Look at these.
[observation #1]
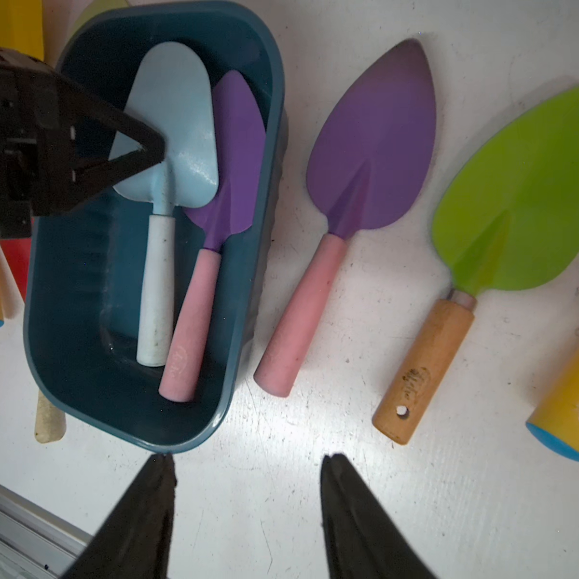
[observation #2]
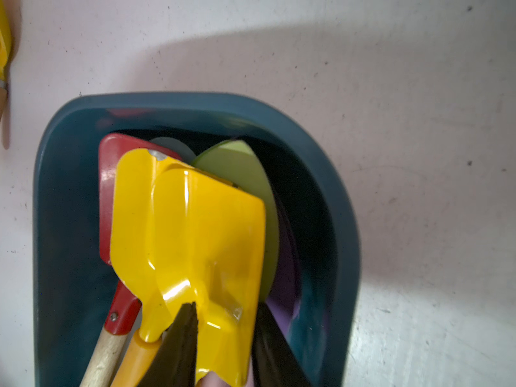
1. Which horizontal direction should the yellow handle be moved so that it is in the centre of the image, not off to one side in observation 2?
right
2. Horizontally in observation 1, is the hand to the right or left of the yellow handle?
left
